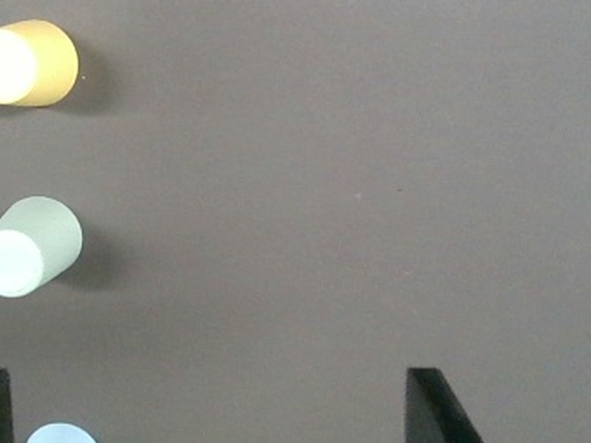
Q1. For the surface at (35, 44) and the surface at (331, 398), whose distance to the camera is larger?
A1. The surface at (331, 398) is further.

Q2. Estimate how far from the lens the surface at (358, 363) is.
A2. 26.0 inches or so.

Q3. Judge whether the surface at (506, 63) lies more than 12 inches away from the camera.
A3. Yes.

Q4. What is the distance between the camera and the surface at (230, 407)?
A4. Its depth is about 26.1 inches.

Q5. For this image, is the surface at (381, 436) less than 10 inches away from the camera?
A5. No.

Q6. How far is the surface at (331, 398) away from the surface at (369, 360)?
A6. Straight line: 2.1 inches.

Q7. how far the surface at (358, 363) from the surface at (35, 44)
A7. Roughly 16.1 inches.

